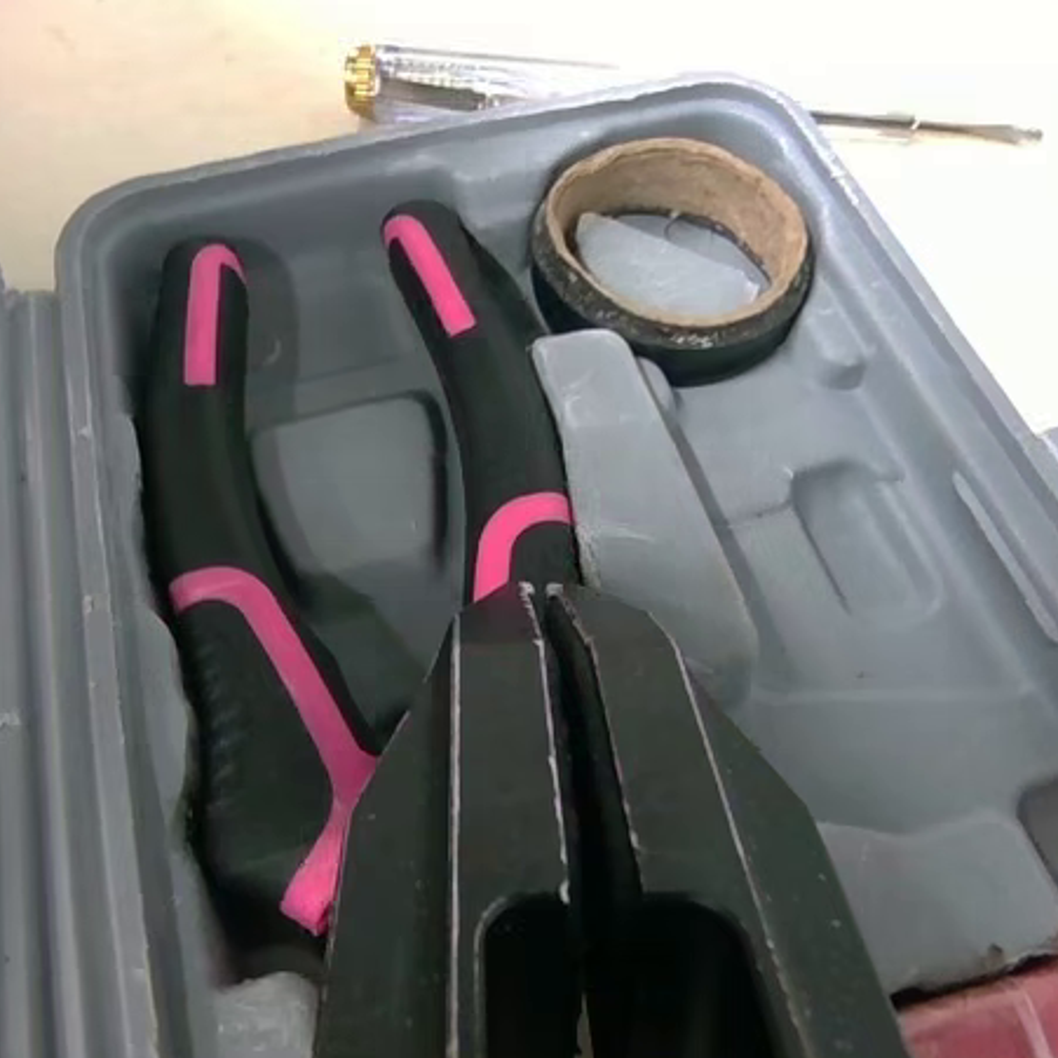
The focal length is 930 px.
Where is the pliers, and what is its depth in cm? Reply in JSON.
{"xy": [287, 744], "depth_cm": 9.4}
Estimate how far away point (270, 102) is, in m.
0.163
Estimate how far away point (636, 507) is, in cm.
10.9
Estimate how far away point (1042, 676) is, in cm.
10.3
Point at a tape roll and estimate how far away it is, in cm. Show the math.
Position in the image: (676, 177)
Opposite edges: (544, 196), (799, 310)
Apparent size = √((799 - 544)² + (310 - 196)²) = 279 px
Actual size ≈ 4.0 cm
Distance = focal length × actual size / apparent size = 930 × 4.0 / 279 = 13.3 cm
